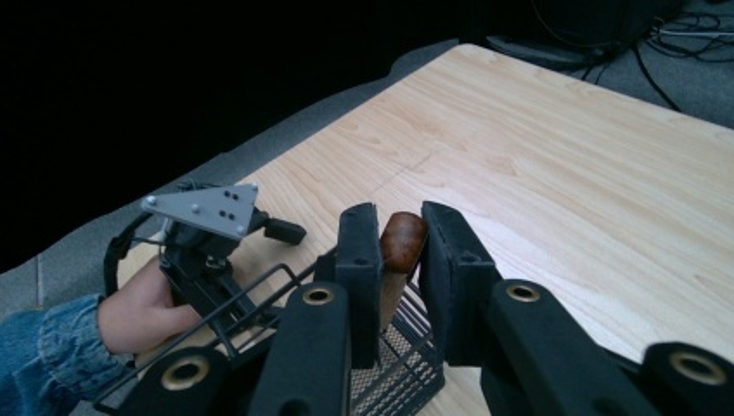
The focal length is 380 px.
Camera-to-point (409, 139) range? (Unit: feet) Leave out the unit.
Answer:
1.6
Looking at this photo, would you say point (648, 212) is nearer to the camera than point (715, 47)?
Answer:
yes
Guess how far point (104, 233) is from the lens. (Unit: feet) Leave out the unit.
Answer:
4.9
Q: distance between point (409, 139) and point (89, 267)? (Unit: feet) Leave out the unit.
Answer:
4.7
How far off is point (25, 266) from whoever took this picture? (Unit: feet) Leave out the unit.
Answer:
4.8
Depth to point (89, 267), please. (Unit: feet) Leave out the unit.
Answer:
4.5
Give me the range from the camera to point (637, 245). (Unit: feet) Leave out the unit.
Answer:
1.1
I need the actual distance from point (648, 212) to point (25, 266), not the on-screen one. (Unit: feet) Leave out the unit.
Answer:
6.4
